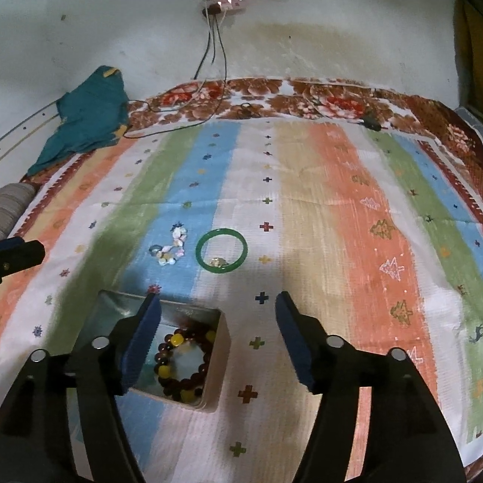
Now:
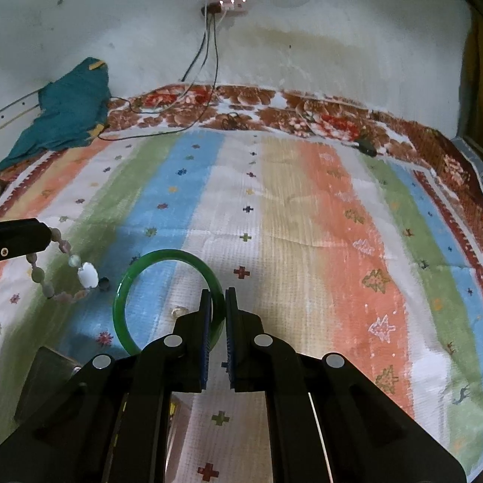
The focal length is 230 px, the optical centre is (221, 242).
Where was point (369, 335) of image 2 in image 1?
[380, 273]
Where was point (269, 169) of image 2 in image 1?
[283, 148]
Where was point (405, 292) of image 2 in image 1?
[410, 238]
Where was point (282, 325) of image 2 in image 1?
[304, 263]
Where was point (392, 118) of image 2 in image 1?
[394, 94]
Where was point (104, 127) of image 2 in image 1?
[127, 127]
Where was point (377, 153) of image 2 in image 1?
[382, 128]
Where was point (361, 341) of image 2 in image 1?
[373, 278]
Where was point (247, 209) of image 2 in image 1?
[267, 180]
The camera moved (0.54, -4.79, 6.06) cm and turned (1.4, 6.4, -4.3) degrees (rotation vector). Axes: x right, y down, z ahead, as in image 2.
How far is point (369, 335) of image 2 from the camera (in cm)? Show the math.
In image 1: (380, 273)
Lens distortion: too large to triangulate
Depth by eye ≈ 21.7 cm
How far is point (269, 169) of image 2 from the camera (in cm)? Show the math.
In image 1: (283, 148)
Lens distortion: too large to triangulate
Depth by eye ≈ 45.7 cm
